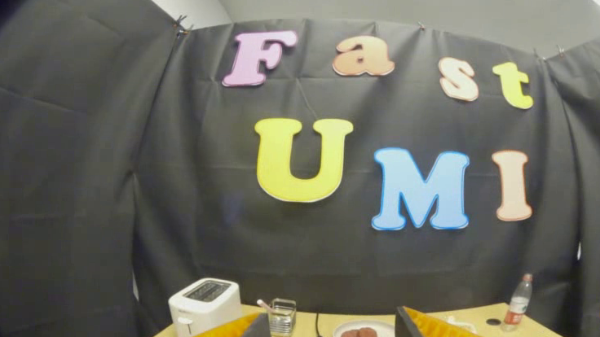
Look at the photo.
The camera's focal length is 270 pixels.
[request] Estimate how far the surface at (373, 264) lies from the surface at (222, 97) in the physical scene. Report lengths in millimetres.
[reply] 978
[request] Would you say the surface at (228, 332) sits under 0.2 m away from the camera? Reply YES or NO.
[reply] YES
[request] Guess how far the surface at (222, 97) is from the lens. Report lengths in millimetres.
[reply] 1041
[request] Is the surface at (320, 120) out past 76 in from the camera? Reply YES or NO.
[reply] NO
